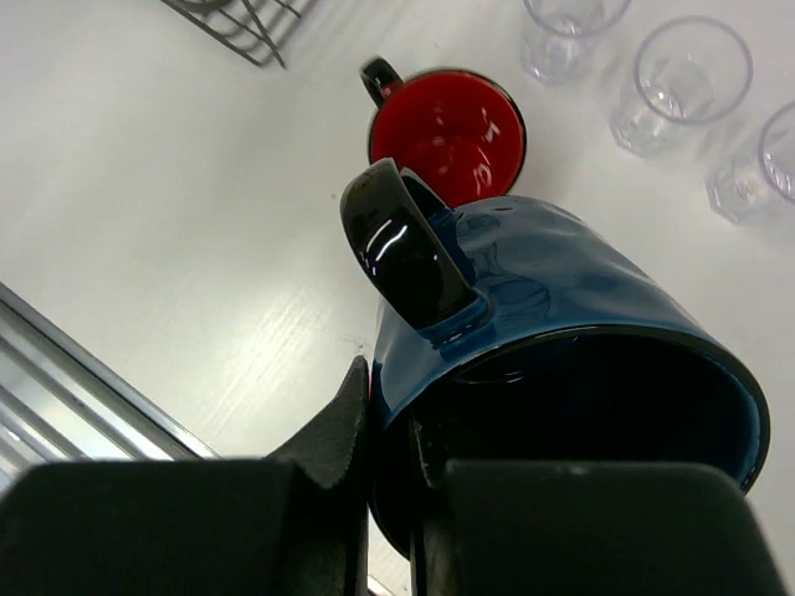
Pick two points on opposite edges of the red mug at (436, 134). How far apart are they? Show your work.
True size: about 8.7 cm
Opposite edges: (370, 125), (525, 148)
Apparent size = sqrt((525 - 370)^2 + (148 - 125)^2) = 157 px
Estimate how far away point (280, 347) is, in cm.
35.6
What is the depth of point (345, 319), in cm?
35.3
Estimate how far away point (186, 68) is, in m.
0.379
